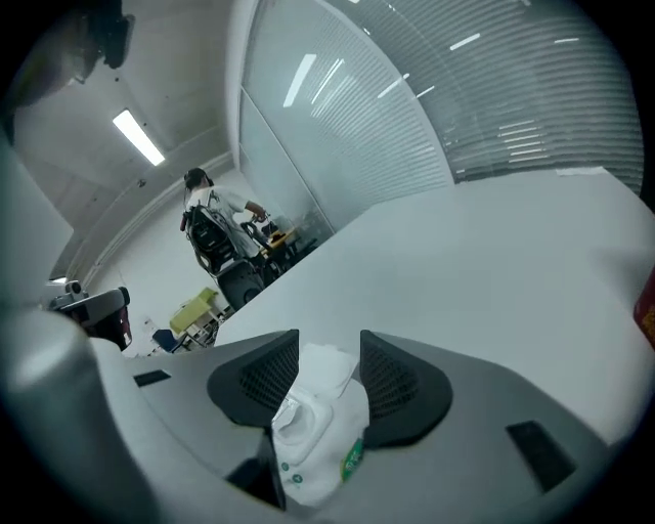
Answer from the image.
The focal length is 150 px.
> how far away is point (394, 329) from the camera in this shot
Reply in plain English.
The range from the camera to point (394, 329) is 7.9 inches.
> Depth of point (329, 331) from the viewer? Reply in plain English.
The z-distance from the camera to point (329, 331) is 10.6 inches.
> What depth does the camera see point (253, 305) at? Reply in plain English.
Along the camera's viewing axis, point (253, 305) is 21.7 inches out.
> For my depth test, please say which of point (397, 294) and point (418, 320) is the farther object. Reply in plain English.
Between point (418, 320) and point (397, 294), the one that lies farther from the camera is point (397, 294).
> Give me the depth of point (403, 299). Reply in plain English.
From the viewpoint of this photo, point (403, 299) is 9.3 inches away.
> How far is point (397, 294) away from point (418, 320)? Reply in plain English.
The estimated distance from point (418, 320) to point (397, 294) is 2.6 inches.
